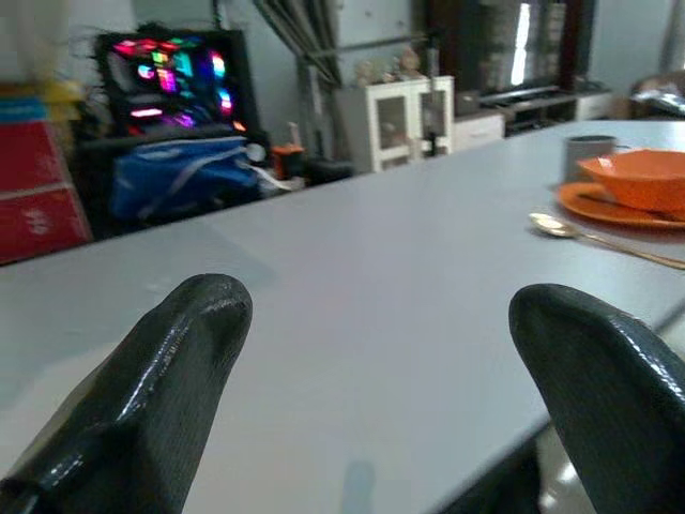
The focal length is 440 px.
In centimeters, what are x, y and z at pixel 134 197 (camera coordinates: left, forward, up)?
(41.8, 85.9, 11.6)

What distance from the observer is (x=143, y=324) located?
7.2 centimetres

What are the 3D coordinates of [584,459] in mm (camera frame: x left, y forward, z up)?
(-42, 77, -36)

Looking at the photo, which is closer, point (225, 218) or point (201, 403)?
point (201, 403)

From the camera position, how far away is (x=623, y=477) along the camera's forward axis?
0.220 ft

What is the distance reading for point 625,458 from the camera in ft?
0.218

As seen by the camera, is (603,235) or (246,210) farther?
(246,210)

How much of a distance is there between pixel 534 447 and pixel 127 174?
853 mm

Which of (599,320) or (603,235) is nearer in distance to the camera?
(599,320)

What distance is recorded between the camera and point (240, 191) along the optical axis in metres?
0.924

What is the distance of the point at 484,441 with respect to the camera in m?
0.241

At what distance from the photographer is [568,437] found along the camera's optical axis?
82 mm

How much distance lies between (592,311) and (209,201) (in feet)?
2.967

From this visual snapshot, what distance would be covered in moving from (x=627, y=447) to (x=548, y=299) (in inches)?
1.21

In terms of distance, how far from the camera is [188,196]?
2.914 feet

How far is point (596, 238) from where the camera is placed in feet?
1.608

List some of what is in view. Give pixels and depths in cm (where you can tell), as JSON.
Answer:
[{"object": "gold metal spoon", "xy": [599, 238], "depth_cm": 48.9}, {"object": "grey cup", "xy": [585, 155]}]

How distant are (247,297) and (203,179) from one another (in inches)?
33.02
